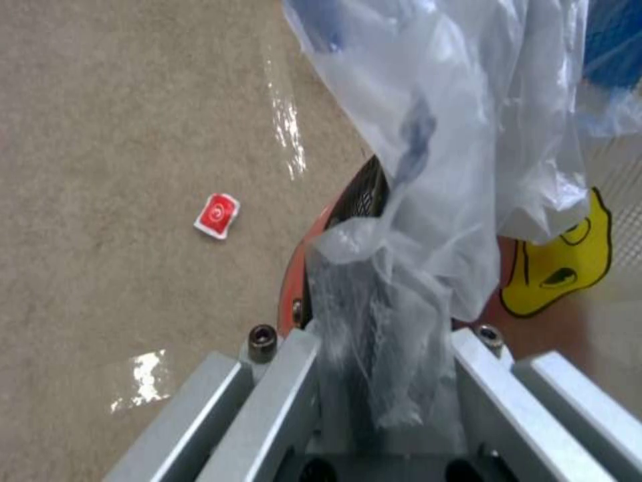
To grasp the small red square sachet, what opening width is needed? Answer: About 1.7 inches across.
